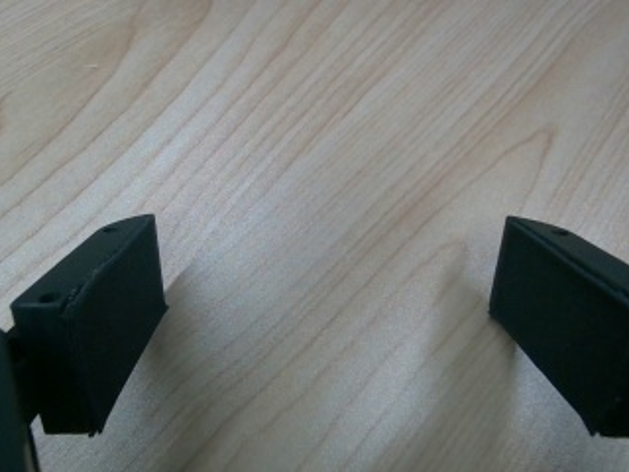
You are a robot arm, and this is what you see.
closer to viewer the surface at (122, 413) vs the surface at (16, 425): surface at (16, 425)
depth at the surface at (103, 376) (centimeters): 6.7
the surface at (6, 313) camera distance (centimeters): 9.8
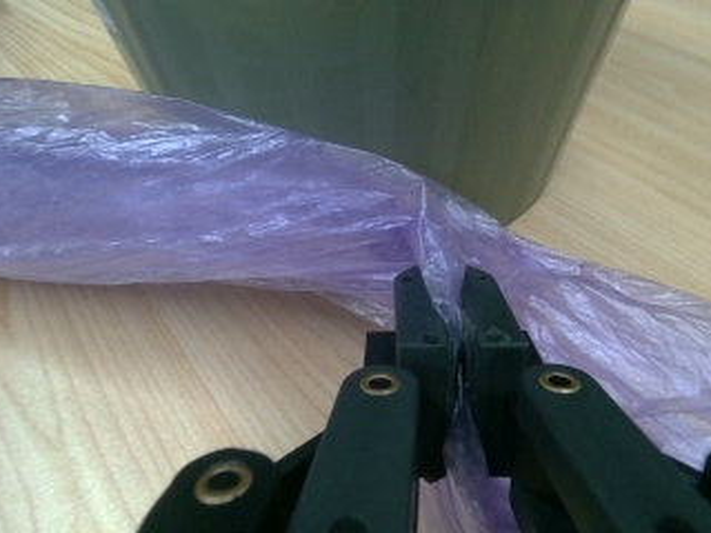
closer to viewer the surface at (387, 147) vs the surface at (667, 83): surface at (387, 147)
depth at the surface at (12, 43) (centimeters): 28.7
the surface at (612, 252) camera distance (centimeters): 16.6
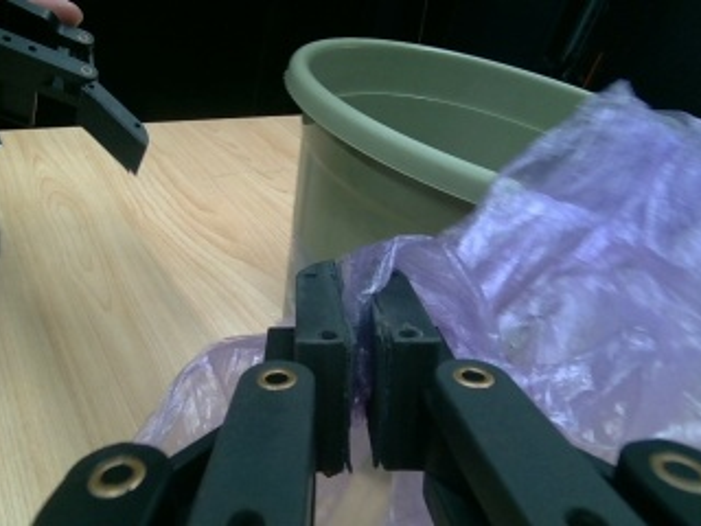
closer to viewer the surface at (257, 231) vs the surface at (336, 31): surface at (257, 231)
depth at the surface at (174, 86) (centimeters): 135.8
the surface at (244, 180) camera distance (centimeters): 52.3
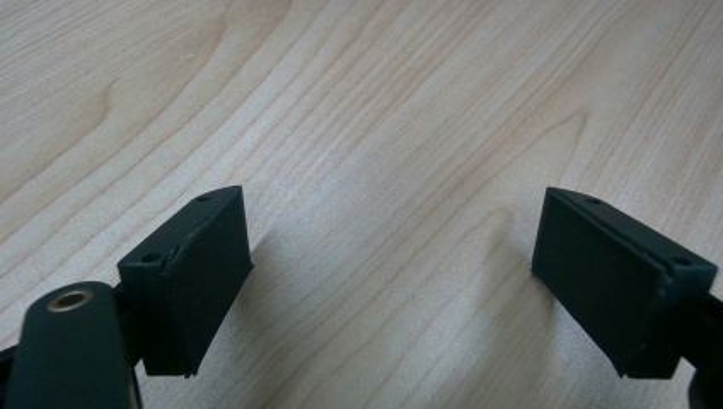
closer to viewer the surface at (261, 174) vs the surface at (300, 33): surface at (261, 174)
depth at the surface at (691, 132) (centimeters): 12.2
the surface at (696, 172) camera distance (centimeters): 11.5
